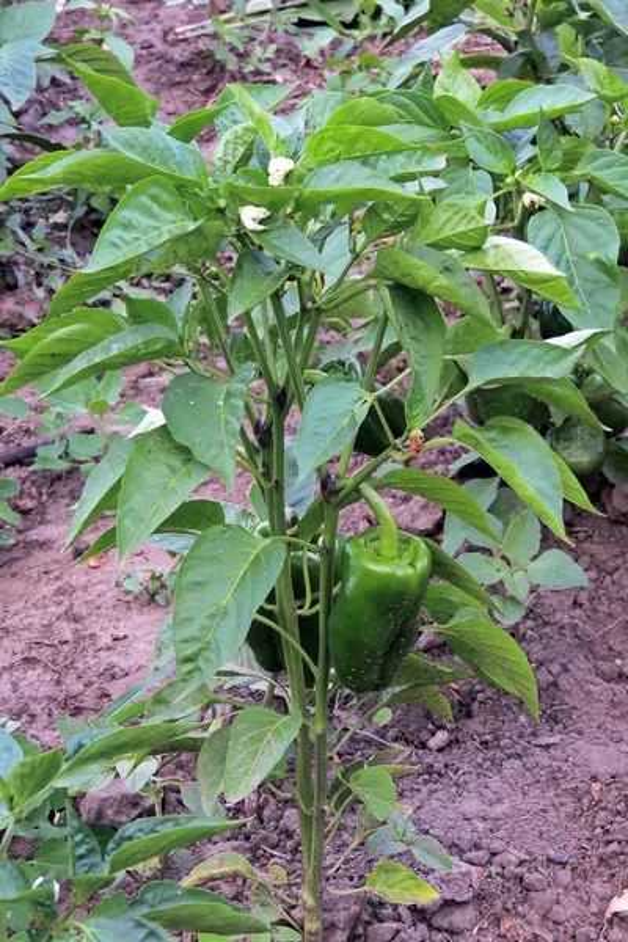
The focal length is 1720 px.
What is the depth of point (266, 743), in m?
1.082
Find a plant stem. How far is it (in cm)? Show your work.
Location: (292, 630)
Edge pixels: (273, 407), (308, 865)
Size in pixels = sqrt((308 - 273)^2 + (865 - 407)^2) = 459 px
True size ≈ 30.1 cm
Distance from the camera = focal length * true size / size in pixels = 1720 * 30.1 / 459 = 112.8 cm
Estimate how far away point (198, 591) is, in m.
1.014
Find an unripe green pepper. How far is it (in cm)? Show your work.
Location: (377, 603)
Edge pixels: (361, 693), (385, 504)
Size in pixels = sqrt((385 - 361)^2 + (693 - 504)^2) = 191 px
True size ≈ 12.1 cm
Distance from the camera = focal length * true size / size in pixels = 1720 * 12.1 / 191 = 109.0 cm
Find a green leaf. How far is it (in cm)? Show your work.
Location: (220, 597)
Edge pixels: (184, 680), (247, 531)
Size in pixels = sqrt((247 - 184)^2 + (680 - 531)^2) = 162 px
True size ≈ 9.5 cm
Distance from the camera = focal length * true size / size in pixels = 1720 * 9.5 / 162 = 100.9 cm
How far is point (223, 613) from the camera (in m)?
1.004
